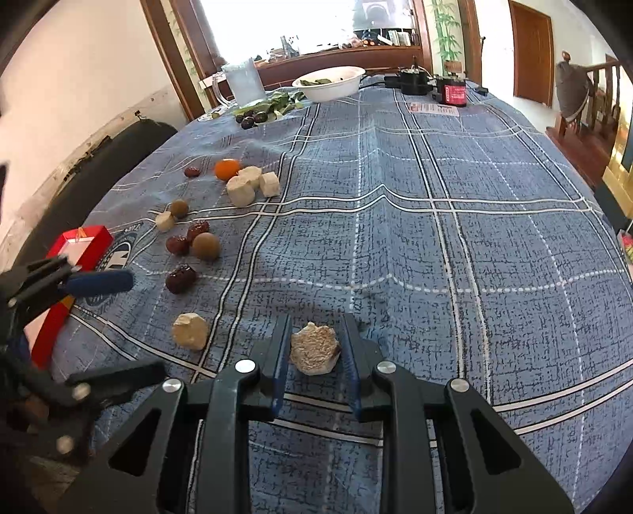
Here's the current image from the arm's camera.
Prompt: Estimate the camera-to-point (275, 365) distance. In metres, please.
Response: 0.08

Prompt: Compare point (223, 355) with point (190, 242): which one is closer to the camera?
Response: point (223, 355)

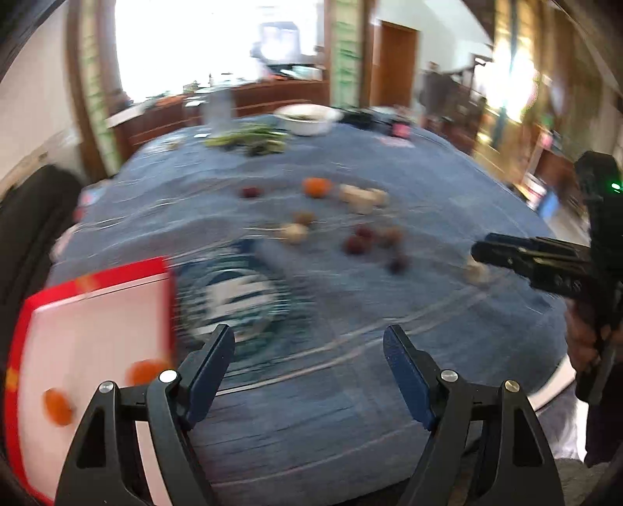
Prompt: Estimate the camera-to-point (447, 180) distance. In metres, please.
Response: 0.38

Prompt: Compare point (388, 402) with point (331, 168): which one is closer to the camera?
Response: point (388, 402)

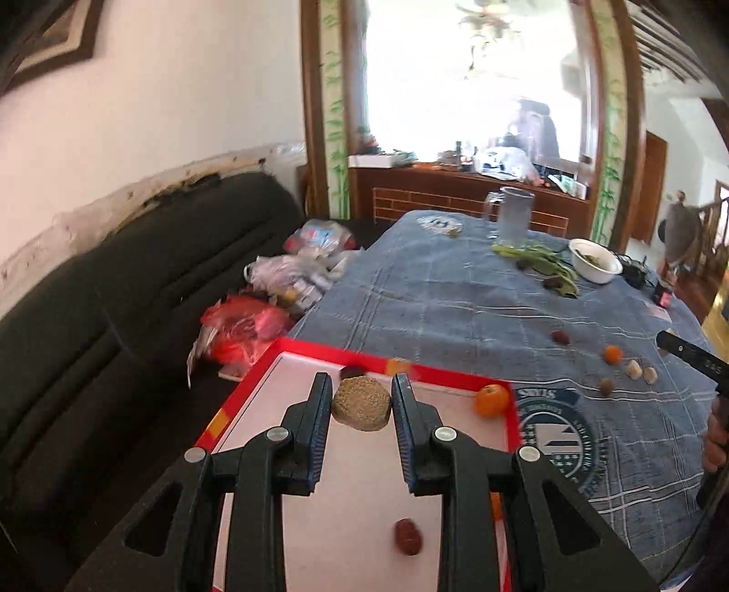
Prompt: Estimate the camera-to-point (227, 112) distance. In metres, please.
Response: 0.99

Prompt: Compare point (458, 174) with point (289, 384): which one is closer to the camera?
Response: point (289, 384)

